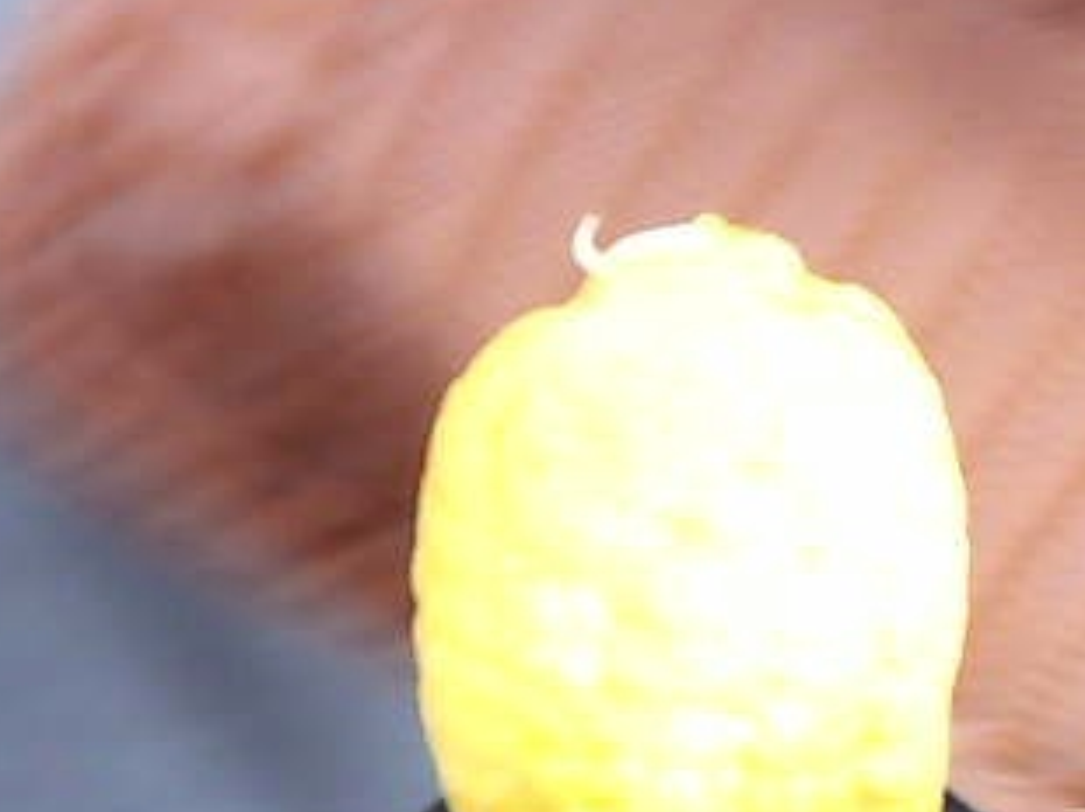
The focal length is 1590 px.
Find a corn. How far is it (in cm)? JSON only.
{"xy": [691, 526], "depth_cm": 10.4}
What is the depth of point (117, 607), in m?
0.376
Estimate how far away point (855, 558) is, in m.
0.106
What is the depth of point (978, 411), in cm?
32.3
